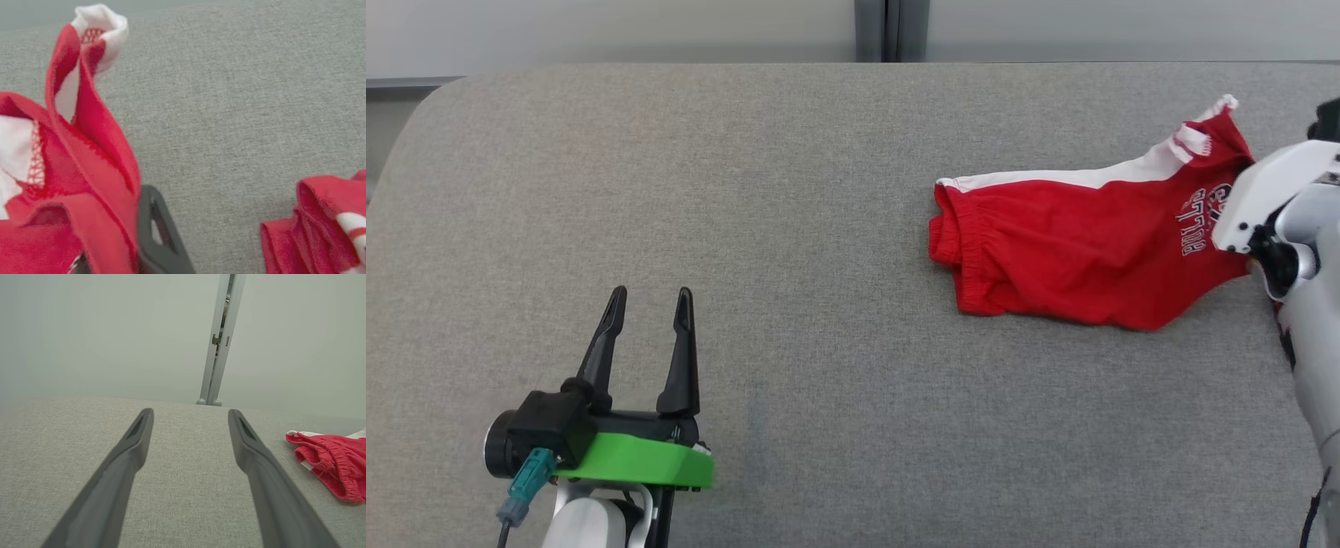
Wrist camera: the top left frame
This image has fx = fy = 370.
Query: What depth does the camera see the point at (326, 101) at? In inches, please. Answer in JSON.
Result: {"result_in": 10.2}
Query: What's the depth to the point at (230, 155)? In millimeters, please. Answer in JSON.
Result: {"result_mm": 225}
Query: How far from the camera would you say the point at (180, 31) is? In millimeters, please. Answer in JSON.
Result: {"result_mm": 292}
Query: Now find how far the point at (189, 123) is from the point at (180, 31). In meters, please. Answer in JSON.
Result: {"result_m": 0.091}
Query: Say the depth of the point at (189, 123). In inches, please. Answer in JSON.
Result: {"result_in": 9.3}
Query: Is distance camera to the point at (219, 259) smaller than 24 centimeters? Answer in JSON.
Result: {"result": true}
